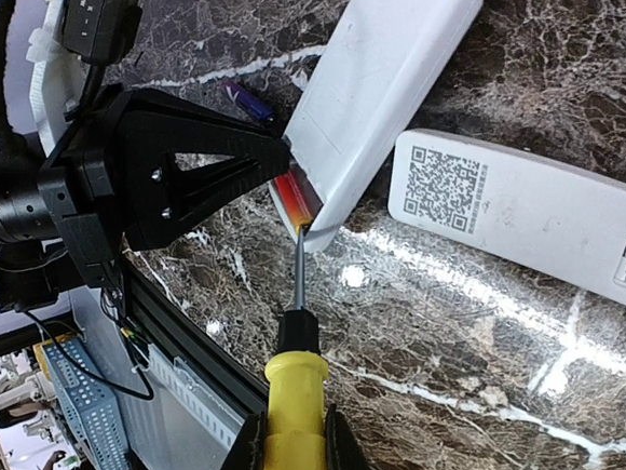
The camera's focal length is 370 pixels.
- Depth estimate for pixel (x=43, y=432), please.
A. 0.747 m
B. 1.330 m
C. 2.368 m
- C
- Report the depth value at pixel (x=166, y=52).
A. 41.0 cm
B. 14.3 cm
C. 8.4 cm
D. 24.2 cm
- D
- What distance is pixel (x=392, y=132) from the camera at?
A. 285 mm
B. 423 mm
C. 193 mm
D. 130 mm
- D
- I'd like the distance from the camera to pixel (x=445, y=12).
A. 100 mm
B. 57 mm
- A
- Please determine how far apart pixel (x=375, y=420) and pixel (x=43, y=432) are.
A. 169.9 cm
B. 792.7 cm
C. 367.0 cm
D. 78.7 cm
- C
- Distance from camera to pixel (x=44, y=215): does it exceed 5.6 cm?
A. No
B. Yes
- B
